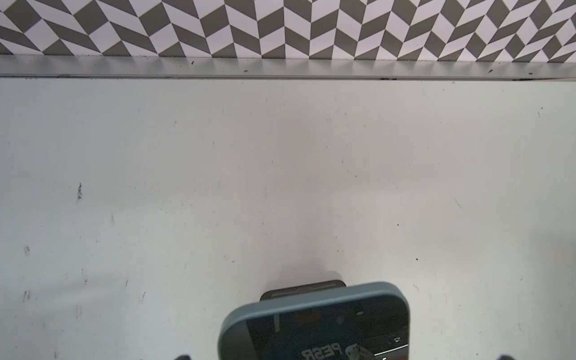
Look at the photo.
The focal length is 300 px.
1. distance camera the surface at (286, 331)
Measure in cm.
The surface at (286, 331) sits about 10.8 cm away.
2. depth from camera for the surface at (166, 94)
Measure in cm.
30.9 cm or so.
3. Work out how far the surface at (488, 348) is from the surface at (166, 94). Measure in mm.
Around 356 mm.
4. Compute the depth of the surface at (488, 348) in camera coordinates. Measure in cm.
22.6 cm or so.
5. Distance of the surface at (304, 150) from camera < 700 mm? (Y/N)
Y
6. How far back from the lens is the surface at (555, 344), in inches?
About 8.8 in from the camera.
